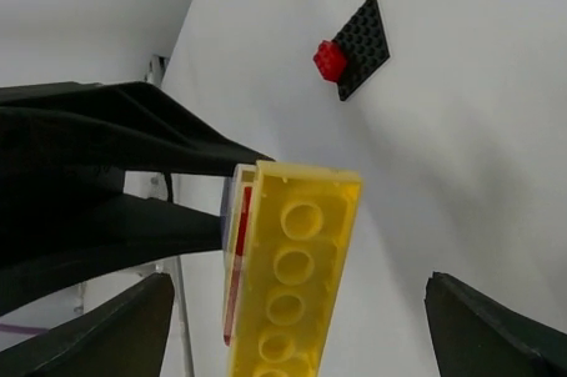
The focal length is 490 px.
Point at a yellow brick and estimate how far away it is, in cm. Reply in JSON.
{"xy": [289, 288], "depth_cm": 15.7}
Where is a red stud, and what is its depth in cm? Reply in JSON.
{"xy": [330, 59], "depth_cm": 31.6}
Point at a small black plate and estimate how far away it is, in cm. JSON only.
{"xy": [364, 43], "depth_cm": 30.5}
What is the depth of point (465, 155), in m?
0.230
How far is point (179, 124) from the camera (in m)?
0.239
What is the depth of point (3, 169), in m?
0.166
